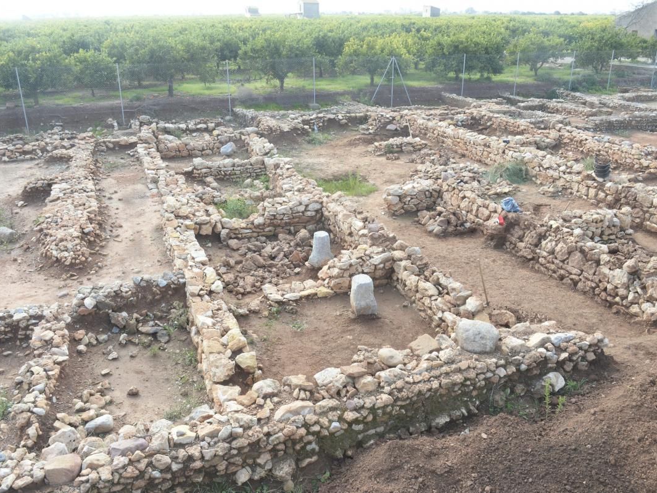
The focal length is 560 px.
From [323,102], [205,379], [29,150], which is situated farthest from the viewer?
[323,102]

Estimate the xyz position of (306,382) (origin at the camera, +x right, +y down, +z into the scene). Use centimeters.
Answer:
(-26, 162, 667)

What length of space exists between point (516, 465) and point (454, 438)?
0.71 metres

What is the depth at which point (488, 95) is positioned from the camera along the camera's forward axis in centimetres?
3278

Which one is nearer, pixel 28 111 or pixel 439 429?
pixel 439 429

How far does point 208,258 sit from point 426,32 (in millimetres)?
40878

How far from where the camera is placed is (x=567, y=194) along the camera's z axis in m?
14.2

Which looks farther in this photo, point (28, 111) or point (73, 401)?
point (28, 111)

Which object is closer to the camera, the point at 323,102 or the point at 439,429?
the point at 439,429

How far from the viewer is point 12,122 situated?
78.0ft

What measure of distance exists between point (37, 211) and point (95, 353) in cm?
740

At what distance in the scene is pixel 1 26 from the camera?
214ft

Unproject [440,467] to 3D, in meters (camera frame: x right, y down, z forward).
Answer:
(1.10, 2.16, 5.45)

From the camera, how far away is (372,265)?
32.3 ft

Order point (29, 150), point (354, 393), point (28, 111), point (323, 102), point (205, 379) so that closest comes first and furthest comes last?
point (354, 393) → point (205, 379) → point (29, 150) → point (28, 111) → point (323, 102)

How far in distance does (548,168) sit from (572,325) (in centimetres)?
770

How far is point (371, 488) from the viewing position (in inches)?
210

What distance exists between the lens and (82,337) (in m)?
8.62

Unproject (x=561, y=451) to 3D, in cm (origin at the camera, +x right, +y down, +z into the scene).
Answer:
(231, 203, 552)

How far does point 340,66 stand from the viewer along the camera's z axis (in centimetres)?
3221

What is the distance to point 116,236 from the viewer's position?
12.5m

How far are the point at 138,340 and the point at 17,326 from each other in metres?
1.86

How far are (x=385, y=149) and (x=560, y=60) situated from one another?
34861 millimetres
